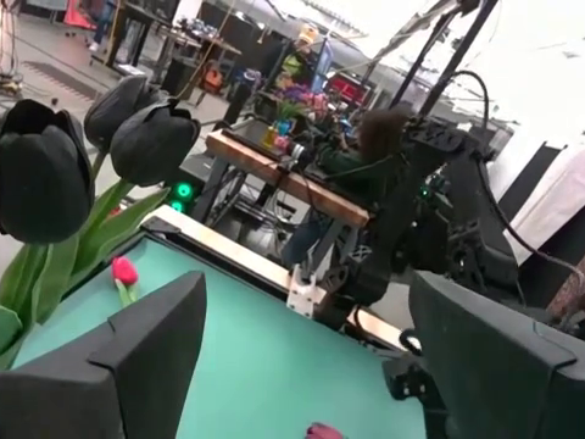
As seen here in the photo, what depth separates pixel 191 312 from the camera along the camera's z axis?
3.53 inches

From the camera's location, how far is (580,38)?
4043 mm

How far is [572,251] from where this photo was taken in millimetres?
3001

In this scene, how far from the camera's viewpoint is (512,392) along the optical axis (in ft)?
0.23

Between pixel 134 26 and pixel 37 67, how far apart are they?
161.0 centimetres

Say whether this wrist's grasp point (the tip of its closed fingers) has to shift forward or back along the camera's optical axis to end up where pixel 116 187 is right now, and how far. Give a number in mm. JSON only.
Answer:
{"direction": "forward", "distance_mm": 93}

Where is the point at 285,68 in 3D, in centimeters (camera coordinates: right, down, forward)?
(-5.6, -116.6, 306.7)

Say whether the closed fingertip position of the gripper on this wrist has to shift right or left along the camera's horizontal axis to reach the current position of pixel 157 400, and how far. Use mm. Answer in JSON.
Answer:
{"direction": "left", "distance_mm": 31}

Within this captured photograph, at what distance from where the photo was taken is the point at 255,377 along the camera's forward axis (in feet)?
1.74

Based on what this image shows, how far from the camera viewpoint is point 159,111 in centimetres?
18.9

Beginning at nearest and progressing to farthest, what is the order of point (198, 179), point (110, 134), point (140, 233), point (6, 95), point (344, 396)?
point (110, 134), point (344, 396), point (140, 233), point (198, 179), point (6, 95)

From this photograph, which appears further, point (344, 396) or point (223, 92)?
point (223, 92)

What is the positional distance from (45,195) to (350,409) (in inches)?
21.68

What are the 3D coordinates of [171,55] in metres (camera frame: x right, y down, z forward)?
(-1.700, -2.291, 5.453)

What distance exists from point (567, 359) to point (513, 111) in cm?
541.6

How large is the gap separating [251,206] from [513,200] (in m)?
2.81

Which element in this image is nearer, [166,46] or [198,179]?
[198,179]

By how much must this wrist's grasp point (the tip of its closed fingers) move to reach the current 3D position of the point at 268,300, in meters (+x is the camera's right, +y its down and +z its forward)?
(-0.049, 0.125, 0.596)

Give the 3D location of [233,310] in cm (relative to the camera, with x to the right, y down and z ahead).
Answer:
(-9.6, 14.7, 63.6)

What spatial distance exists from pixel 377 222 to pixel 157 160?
53.0 centimetres

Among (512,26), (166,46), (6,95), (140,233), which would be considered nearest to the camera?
(140,233)

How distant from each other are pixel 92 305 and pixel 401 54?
5.10 meters

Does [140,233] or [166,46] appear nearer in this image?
[140,233]

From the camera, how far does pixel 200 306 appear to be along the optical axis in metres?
0.10

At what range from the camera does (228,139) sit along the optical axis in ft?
5.80

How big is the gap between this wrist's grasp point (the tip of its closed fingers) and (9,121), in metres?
0.10

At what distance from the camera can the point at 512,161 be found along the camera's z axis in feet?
15.15
